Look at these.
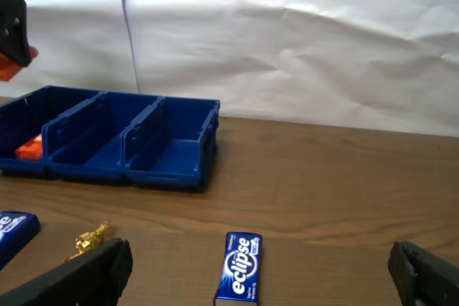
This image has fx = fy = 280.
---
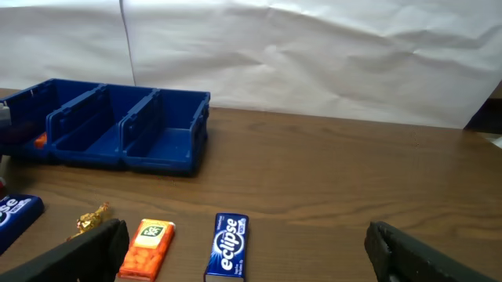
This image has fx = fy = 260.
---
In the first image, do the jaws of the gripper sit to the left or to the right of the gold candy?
right
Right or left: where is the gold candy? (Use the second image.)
left
